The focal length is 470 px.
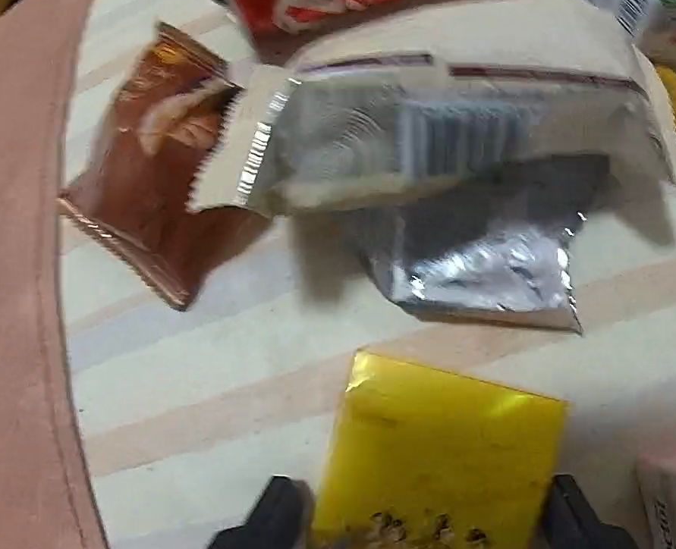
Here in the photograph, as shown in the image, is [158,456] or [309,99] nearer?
[309,99]

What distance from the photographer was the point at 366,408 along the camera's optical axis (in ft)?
0.351

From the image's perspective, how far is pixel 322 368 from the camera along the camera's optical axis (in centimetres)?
12.2

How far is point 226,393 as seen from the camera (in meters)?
0.124

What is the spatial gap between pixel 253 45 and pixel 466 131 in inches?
4.11

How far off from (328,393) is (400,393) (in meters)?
0.022

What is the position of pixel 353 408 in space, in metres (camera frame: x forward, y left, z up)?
(0.107, -0.003, -0.032)

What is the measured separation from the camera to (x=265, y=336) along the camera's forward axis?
0.127 meters

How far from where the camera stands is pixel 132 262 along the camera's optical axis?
13.0 cm

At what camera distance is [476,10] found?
9.9 cm

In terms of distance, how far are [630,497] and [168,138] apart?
159mm

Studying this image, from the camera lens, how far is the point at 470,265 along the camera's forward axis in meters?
0.120

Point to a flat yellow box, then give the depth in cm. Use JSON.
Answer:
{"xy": [418, 528], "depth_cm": 9.6}

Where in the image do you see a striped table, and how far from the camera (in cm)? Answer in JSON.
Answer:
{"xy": [265, 393], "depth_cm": 12.3}

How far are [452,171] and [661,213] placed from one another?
0.075 m

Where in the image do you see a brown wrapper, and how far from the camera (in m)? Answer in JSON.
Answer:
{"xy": [152, 165], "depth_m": 0.115}

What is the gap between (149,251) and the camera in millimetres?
126

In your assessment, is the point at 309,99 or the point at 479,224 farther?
the point at 479,224

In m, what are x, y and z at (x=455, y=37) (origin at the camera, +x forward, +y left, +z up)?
(0.092, -0.023, 0.054)

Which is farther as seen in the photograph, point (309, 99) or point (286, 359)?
point (286, 359)
